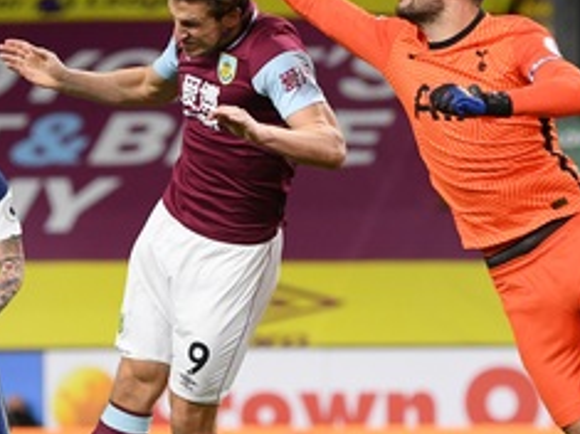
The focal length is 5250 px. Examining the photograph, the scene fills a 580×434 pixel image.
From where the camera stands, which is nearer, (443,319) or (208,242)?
(208,242)

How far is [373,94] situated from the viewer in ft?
190

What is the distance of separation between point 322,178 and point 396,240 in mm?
2160

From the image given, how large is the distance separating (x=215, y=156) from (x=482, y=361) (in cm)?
2920

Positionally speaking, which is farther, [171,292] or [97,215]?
[97,215]

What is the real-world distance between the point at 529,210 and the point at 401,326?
34545mm

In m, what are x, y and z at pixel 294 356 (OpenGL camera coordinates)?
(0.05, -1.32, -49.49)

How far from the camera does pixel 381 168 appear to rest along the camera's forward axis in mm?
56535

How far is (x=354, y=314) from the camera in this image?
5337 centimetres

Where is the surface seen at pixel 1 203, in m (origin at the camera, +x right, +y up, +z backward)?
(-1.22, 0.06, -22.17)

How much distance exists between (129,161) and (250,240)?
1518 inches

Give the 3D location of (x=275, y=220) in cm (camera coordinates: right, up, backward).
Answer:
(-6, -1, -1994)

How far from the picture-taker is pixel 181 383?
19715 millimetres

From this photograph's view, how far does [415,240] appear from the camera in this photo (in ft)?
180

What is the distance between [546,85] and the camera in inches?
696

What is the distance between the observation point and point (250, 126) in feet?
57.3

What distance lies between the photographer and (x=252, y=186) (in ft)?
64.4

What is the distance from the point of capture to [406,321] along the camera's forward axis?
5312cm

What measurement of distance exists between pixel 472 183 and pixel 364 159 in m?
38.2

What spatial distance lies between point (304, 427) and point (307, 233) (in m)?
9.29
